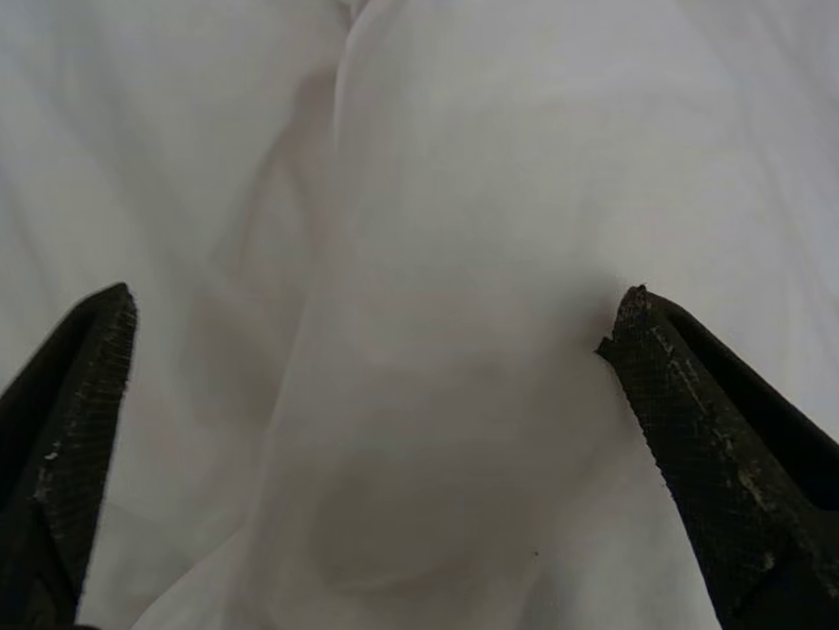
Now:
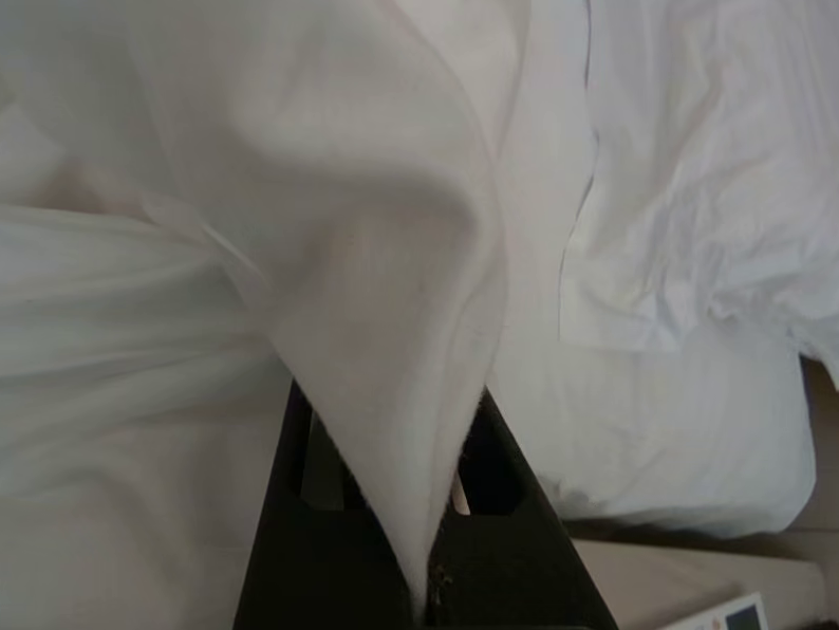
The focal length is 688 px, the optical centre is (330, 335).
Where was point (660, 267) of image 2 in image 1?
out of view
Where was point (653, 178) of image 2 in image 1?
out of view
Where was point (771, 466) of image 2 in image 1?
out of view
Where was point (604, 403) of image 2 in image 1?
out of view
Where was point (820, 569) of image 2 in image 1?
out of view
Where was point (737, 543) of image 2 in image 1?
out of view
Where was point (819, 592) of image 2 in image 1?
out of view
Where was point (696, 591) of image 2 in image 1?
out of view
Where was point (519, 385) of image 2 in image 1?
out of view
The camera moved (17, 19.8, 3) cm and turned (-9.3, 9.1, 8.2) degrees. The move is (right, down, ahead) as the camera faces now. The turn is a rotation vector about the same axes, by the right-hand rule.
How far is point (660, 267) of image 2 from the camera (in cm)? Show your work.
Match in image 1: out of view, so can't triangulate
Depth by eye ~ 46.5 cm
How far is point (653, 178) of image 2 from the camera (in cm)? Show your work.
Match in image 1: out of view, so can't triangulate
Depth by eye ~ 48.0 cm
